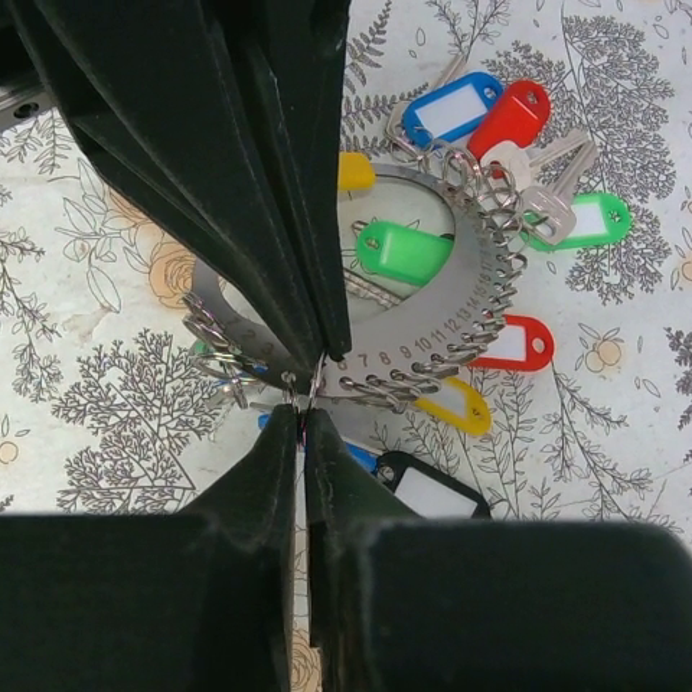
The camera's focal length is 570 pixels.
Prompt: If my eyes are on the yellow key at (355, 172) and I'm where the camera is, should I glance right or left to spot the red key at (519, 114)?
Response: Right

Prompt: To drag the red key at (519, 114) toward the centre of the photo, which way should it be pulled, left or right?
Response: Left

